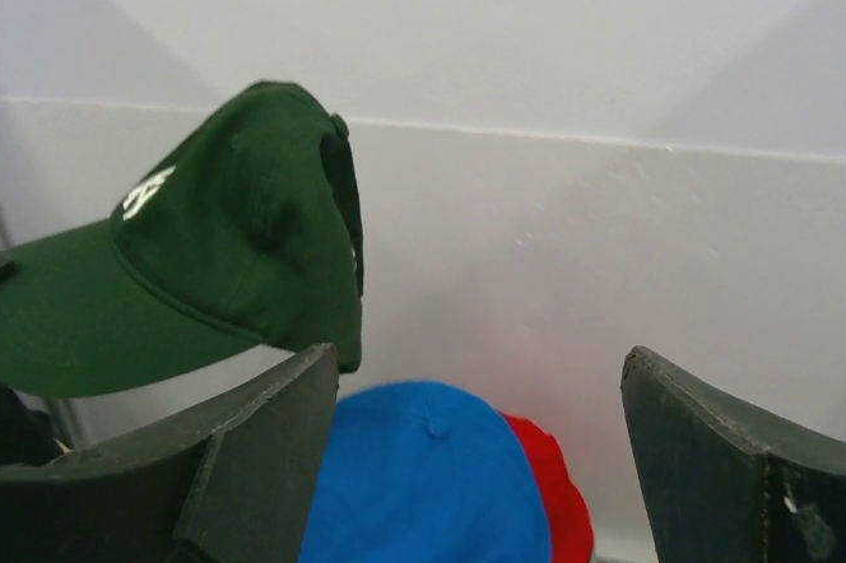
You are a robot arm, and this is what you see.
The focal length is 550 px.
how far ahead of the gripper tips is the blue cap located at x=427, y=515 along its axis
around 21 millimeters

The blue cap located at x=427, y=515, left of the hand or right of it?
left

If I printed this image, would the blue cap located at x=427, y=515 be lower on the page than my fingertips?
yes

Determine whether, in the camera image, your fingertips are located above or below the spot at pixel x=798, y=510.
above

